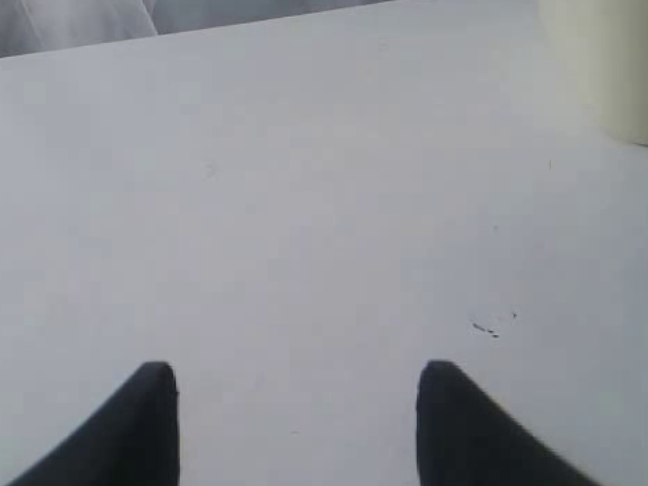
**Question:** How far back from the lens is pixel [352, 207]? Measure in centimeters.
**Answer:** about 41.4 centimeters

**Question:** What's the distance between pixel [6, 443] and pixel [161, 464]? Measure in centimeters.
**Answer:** about 24.2 centimeters

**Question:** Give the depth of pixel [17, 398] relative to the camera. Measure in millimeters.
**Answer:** about 330 millimeters

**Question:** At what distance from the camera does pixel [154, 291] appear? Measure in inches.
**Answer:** about 15.0 inches

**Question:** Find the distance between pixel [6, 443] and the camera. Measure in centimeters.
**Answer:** about 30.8 centimeters

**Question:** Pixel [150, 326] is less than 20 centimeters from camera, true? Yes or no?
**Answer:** no

